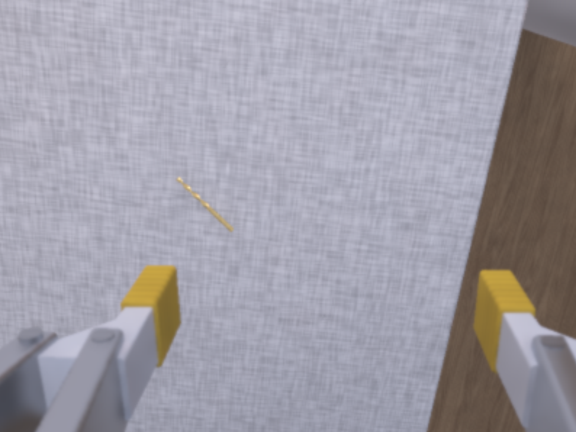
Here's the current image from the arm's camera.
Not the pixel distance, the real one: how far is pixel (404, 121) from pixel (100, 202)? No need to be exact. Tell me briefly.
22 centimetres
From the camera's point of view, is pixel (100, 202) or pixel (312, 418) farther away? Tell me briefly.
That's pixel (312, 418).
i need the depth for pixel (404, 121)
No need to be exact. Tell me briefly.
Around 36 centimetres.
What's nearer the camera in this picture, pixel (113, 0) or pixel (298, 331)? Tell me briefly.
Should be pixel (113, 0).
Check whether the distance from the camera to pixel (351, 176) exceeds 68 centimetres. Return a boolean.
False
Not the pixel distance, the real one: how far is pixel (298, 331) from pixel (312, 418)? No need to be exact. Tell me briefly.
~9 centimetres
For this image, determine the depth of pixel (9, 190). No need to be exact. Tell me briefly.
The depth is 40 centimetres.
